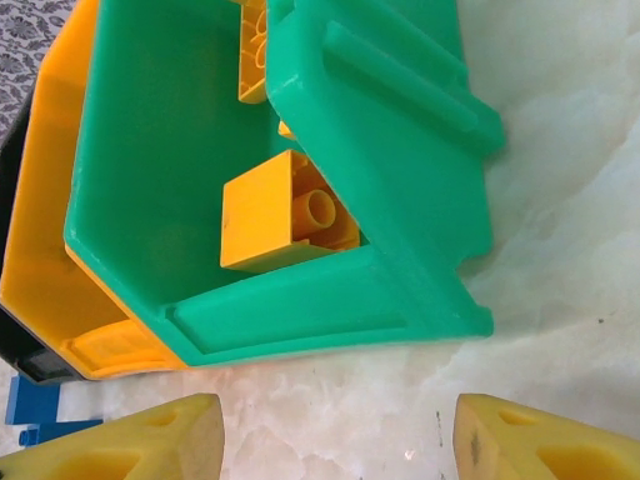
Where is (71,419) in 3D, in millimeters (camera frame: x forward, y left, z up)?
(387, 192, -139)

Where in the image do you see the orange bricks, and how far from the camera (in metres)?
(280,220), 0.153 metres

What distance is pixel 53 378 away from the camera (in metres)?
0.33

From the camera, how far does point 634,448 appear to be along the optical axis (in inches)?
2.66

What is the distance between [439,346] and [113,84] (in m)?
0.14

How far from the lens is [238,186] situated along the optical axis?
0.565 feet

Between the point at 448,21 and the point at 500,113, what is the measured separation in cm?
3.4

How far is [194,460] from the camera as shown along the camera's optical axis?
7.8cm

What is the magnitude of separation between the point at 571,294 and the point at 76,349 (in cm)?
23.7

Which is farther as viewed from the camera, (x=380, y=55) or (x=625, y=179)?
(x=625, y=179)

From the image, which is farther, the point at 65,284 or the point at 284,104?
the point at 65,284

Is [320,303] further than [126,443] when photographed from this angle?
Yes

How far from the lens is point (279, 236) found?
152 millimetres

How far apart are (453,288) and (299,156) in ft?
0.25

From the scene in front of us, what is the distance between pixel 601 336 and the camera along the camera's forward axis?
11.0cm

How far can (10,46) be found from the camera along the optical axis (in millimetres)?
544

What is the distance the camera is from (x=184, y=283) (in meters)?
0.18

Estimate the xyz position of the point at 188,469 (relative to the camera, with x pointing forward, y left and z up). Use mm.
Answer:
(75, 20, -34)
